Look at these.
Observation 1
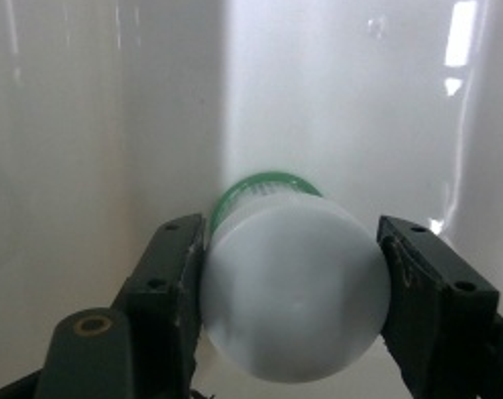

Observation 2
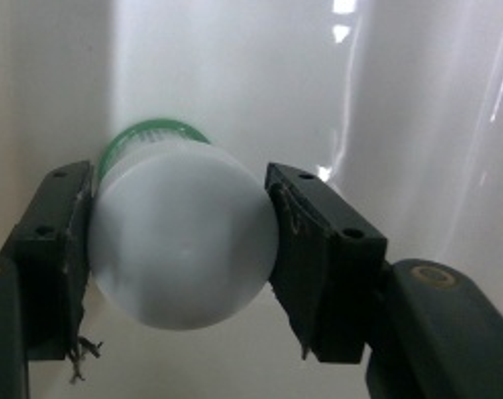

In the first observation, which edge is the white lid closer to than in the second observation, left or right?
right
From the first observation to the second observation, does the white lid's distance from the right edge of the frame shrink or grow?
grow
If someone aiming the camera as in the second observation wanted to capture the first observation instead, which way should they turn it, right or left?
left
